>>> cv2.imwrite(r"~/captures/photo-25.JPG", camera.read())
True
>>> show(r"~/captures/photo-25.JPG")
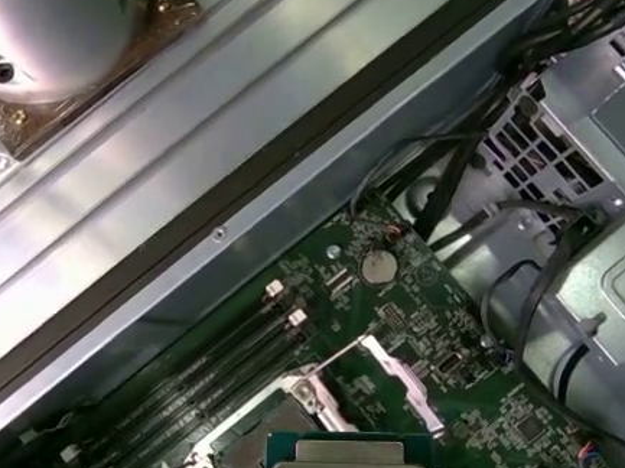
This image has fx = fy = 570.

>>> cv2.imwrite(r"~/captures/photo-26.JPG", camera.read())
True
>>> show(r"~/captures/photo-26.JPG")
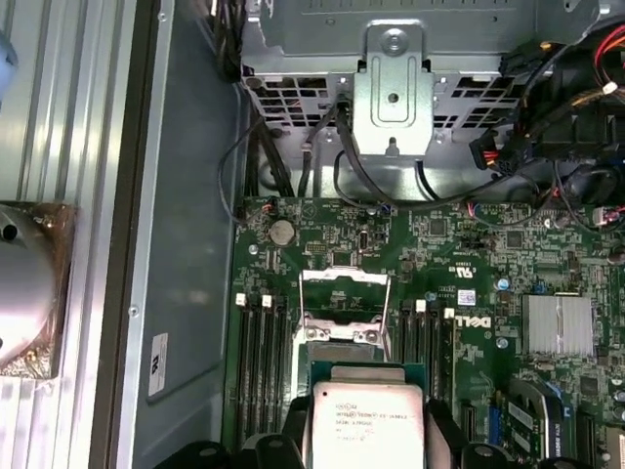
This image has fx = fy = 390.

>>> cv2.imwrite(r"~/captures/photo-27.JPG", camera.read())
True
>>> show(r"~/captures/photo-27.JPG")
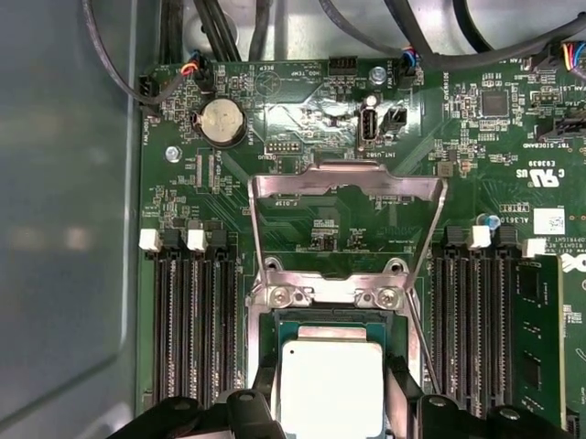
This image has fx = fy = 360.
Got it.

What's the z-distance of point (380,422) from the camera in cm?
It's roughly 14.3 centimetres from the lens.
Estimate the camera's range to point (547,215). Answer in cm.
Close to 15.7 centimetres.
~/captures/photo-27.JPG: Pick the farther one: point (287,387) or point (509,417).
Point (287,387) is further.
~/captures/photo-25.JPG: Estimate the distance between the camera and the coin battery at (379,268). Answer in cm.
Looks like 32.7 centimetres.
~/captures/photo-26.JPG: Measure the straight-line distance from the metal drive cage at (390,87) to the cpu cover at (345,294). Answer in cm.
Estimated: 15.4 centimetres.
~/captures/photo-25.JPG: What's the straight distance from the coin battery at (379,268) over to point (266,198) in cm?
My estimate is 15.2 centimetres.
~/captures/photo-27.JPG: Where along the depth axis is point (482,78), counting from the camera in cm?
I'd say 16.2 centimetres.
